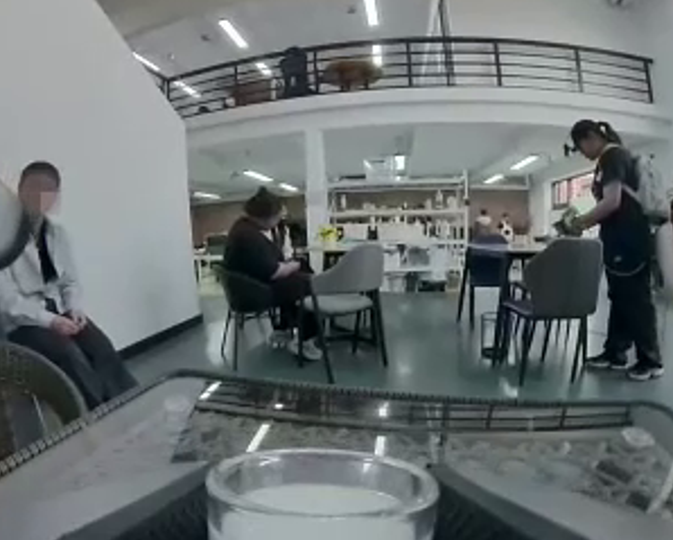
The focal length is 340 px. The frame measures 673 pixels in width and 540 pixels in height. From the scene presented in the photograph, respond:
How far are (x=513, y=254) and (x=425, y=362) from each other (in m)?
0.86

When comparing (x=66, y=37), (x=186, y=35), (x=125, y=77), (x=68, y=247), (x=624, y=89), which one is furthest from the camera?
(x=186, y=35)

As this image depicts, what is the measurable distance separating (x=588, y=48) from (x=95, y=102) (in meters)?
5.81

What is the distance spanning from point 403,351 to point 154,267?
201.0cm

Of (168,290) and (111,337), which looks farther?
(168,290)

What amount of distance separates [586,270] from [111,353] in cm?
222.0

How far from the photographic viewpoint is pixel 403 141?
17.496 ft

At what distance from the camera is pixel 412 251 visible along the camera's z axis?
447.5 centimetres

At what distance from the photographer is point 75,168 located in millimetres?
1733

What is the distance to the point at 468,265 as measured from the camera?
2.72 metres

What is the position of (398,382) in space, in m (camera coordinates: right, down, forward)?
(0.349, 0.629, 1.811)

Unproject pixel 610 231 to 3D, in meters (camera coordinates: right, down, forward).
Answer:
(1.503, -0.237, 1.575)

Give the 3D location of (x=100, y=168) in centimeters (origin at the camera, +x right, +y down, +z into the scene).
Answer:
(-154.2, -69.3, 194.1)

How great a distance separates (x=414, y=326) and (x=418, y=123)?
270.6 centimetres

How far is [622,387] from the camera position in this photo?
1.51 metres

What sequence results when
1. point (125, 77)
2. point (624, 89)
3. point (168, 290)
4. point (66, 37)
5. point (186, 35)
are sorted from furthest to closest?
1. point (186, 35)
2. point (624, 89)
3. point (168, 290)
4. point (125, 77)
5. point (66, 37)

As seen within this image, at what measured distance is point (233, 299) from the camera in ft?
6.60

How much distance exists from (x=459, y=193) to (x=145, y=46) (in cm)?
598.8

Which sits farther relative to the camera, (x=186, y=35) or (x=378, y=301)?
(x=186, y=35)

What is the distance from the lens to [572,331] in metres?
2.55

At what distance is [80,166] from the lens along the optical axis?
1770mm

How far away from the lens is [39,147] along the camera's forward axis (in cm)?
145.8
